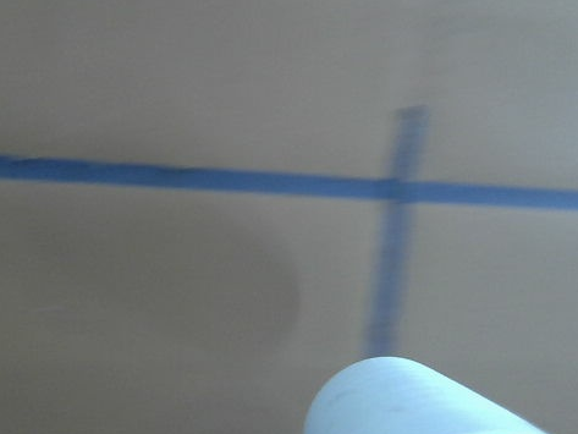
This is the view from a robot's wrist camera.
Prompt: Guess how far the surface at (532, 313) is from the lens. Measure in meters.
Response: 0.258 m

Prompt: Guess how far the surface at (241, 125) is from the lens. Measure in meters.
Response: 0.231 m

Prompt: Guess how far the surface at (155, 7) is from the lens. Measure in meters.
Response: 0.221 m

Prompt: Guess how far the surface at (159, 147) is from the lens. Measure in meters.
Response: 0.227 m

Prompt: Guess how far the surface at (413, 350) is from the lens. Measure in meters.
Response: 0.249 m

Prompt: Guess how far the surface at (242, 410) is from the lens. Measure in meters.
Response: 0.238 m

